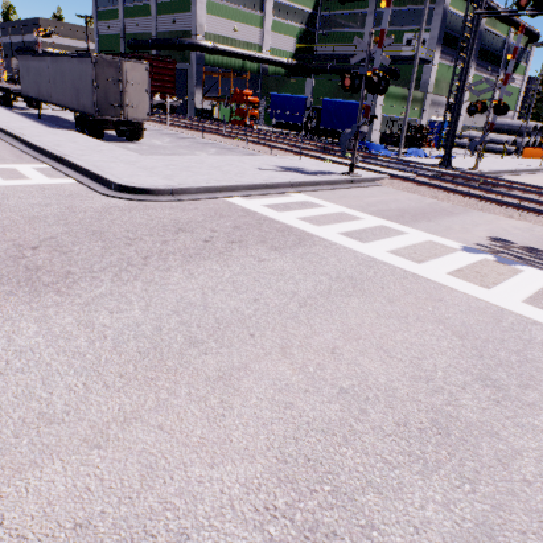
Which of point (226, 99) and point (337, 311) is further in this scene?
point (226, 99)

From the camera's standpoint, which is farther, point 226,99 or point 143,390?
point 226,99

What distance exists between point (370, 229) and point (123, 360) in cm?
723

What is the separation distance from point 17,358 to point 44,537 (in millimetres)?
2174

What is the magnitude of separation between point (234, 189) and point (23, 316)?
8101mm

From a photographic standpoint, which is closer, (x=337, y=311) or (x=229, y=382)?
(x=229, y=382)

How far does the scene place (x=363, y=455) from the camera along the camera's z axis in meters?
3.52

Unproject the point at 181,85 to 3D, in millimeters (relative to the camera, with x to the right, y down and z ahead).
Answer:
(-9070, -19343, 44546)

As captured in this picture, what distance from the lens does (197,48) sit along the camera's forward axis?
3981 cm

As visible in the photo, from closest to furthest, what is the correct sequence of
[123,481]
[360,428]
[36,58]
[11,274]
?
1. [123,481]
2. [360,428]
3. [11,274]
4. [36,58]

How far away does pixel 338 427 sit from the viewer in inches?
150

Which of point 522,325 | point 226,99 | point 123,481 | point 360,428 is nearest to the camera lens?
point 123,481

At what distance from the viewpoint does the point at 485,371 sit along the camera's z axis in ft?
15.6

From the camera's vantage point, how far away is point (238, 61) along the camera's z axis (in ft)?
145

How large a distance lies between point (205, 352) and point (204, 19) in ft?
142

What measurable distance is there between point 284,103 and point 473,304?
2957 cm

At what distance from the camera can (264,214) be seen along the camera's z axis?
1069 centimetres

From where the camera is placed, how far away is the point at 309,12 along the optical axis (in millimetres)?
47600

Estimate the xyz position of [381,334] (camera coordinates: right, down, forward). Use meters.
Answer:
(1.45, 0.82, 5.42)

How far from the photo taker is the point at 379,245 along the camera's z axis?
9.10 m

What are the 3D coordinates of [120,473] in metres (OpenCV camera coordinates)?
(-1.09, 1.48, 3.27)

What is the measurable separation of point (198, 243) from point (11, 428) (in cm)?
496

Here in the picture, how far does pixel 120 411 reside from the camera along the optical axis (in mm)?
3881
